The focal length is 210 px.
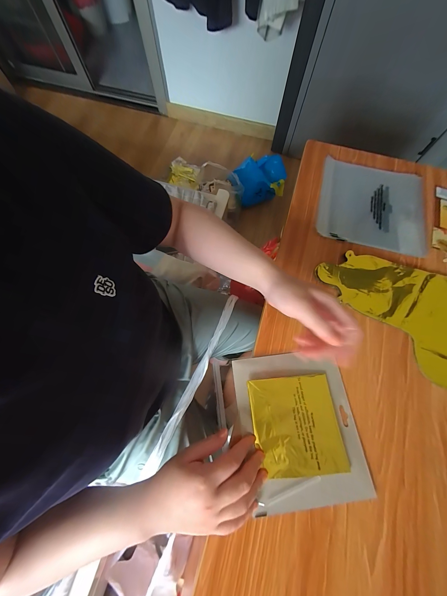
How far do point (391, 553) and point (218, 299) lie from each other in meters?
0.514

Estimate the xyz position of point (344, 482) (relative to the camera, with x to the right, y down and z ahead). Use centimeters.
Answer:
(15.9, 24.2, 28.1)

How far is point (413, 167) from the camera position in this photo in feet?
1.509

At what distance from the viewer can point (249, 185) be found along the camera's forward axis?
4.070 ft

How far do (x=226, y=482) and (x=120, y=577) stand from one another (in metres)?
0.734

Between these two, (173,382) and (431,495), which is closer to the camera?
(431,495)

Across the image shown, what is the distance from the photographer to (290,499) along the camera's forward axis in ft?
0.909

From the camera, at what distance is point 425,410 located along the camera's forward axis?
315 mm

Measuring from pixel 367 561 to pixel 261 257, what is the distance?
1.298ft

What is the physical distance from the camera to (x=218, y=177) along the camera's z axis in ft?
3.958

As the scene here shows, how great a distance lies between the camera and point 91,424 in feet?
0.751

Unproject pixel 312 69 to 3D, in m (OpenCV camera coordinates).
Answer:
(0.463, -1.189, 1.113)

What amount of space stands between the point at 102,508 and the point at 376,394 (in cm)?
40.4

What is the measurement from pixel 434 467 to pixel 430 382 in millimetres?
111

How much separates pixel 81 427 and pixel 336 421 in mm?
324

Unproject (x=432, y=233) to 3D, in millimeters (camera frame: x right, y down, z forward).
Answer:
(398, -124, 408)

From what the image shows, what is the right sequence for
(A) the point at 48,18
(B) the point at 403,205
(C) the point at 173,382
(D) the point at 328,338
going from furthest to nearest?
(A) the point at 48,18
(C) the point at 173,382
(B) the point at 403,205
(D) the point at 328,338

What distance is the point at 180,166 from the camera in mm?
1418

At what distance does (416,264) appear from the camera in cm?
39.1

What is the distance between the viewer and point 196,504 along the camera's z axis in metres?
0.241

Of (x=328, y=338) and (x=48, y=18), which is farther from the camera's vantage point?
(x=48, y=18)

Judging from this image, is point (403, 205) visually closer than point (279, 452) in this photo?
No

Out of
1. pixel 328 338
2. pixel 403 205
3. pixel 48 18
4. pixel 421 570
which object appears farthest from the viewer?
pixel 48 18
